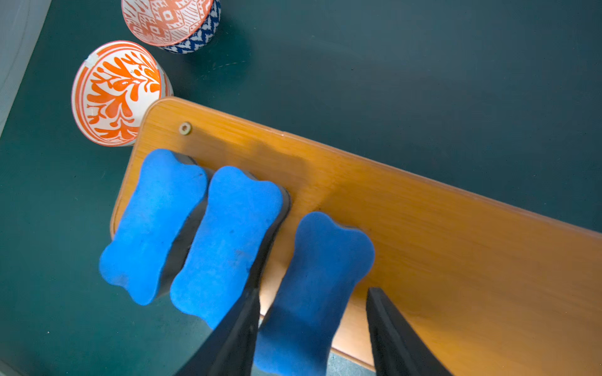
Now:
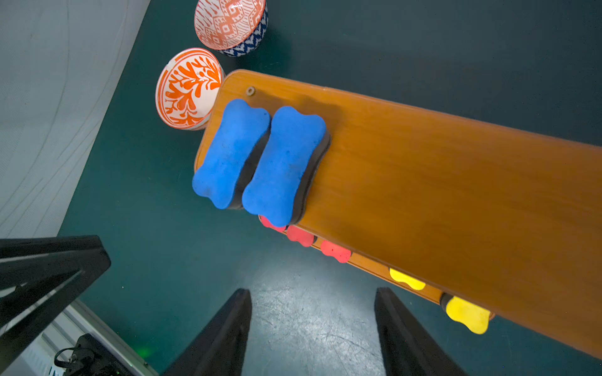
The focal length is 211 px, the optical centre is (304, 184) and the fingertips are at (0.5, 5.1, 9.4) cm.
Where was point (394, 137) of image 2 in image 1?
[368, 203]
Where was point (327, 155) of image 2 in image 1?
[287, 222]
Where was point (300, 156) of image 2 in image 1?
[249, 239]
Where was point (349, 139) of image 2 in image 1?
[314, 202]
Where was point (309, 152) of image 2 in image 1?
[261, 233]
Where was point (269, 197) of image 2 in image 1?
[207, 293]
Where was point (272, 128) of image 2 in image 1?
[210, 198]
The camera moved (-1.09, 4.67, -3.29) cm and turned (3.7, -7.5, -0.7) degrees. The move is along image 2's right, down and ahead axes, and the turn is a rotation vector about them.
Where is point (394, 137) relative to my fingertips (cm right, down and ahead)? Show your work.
In image 1: (368, 203)
Lens distortion: small
Corrected for the turn = (368, 203) rotated by (-3.7, 7.5, 0.7) degrees = (400, 219)
Disparity in y = 219 − 137 = 82 px
Pixels from centre = 219 − 184 = 35 px
Depth = (focal length × move down − pixels from centre × move ahead) / disparity = (211 × 4.67 − 35 × (-3.29)) / 82 = (985.37 − (-115.15)) / 82 = 1100.52 / 82 = 13.4 cm
Right of the camera ≈ 5.7 cm
Down from the camera ≈ -2.8 cm
Offset = (right, down, depth) − fingertips = (5.7, -2.8, 13.4) − (0.5, 5.1, 9.4) = (5.2, -7.9, 4.0) cm
Between the fingers? no
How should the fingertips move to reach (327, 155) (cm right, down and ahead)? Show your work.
In image 1: (287, 222)
Lens distortion: small
Corrected for the turn = (287, 222) rotated by (-3.7, 7.5, 0.7) degrees = (314, 236)
Disparity in y = 236 − 155 = 81 px
Pixels from centre = 236 − 184 = 52 px
Depth = (focal length × move down − pixels from centre × move ahead) / disparity = (211 × 4.67 − 52 × (-3.29)) / 81 = (985.37 − (-171.08)) / 81 = 1156.45 / 81 = 14.3 cm
Right of the camera ≈ 1.5 cm
Down from the camera ≈ -1.8 cm
Offset = (right, down, depth) − fingertips = (1.5, -1.8, 14.3) − (0.5, 5.1, 9.4) = (1.0, -6.9, 4.9) cm
Between the fingers? no
